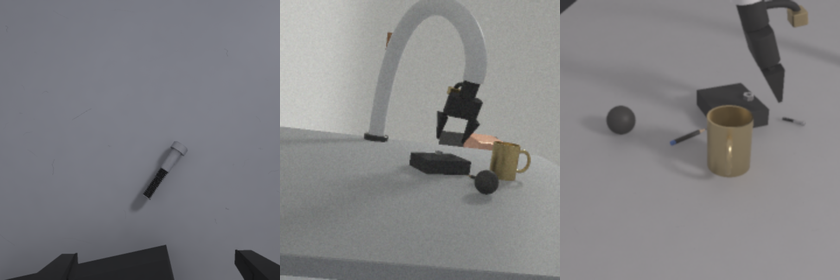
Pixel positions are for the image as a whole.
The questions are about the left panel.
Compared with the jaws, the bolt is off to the right.
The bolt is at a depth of 0.192 metres.
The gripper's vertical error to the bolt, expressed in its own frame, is 0.024 metres up.
